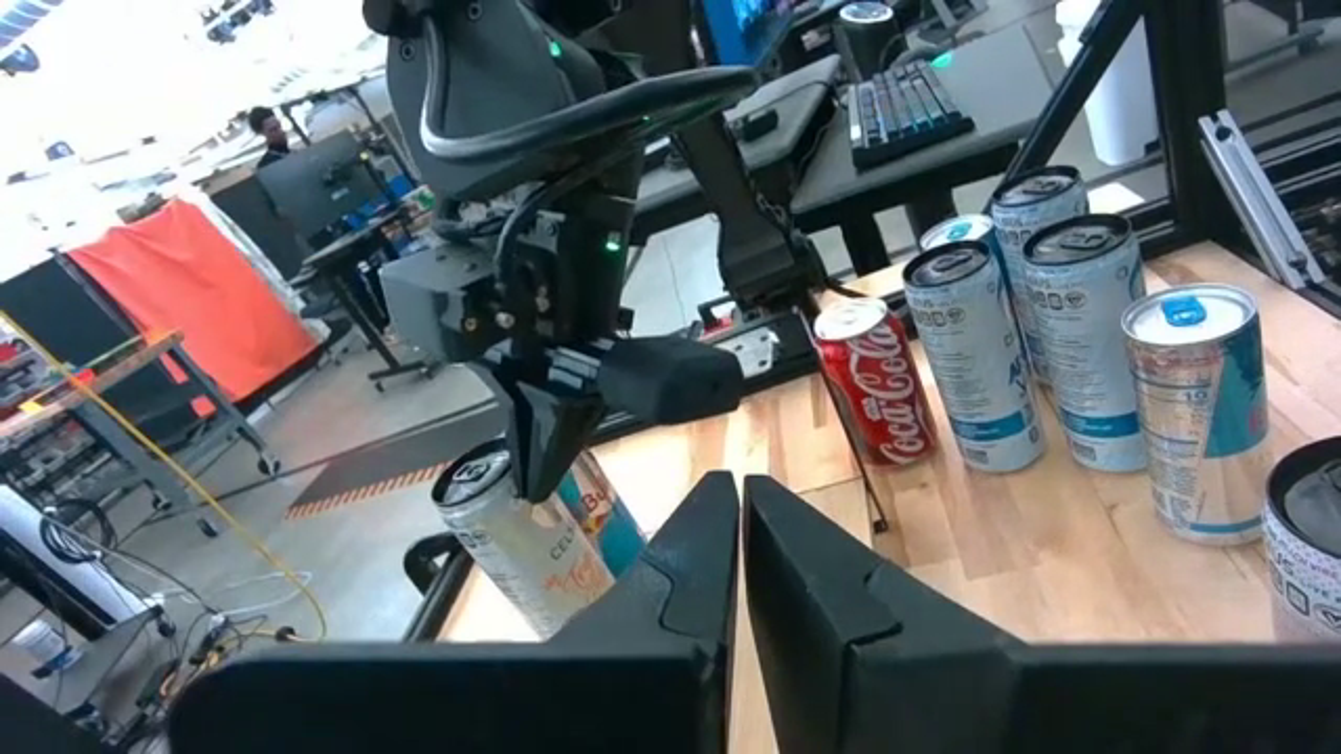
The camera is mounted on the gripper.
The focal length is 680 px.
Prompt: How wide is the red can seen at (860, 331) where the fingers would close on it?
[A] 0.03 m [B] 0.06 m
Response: B

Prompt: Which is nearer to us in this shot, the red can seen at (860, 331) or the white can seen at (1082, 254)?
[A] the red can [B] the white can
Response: B

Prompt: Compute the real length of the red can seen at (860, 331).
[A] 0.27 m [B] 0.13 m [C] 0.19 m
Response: B

